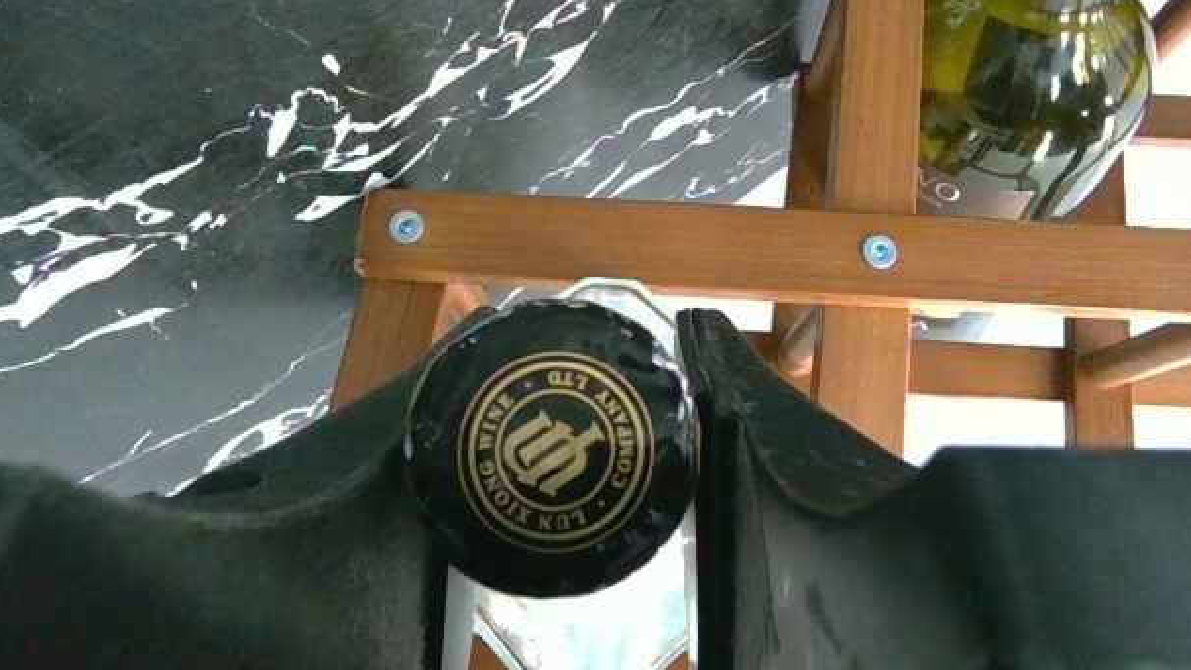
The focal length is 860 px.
The width across the wine bottle at (551,474) works out to 0.03 metres.
In this image, the depth of the wine rack is roughly 0.19 metres.
When the green bottle at (1040,79) and the wine bottle at (551,474) are compared by camera distance, the farther is the green bottle.
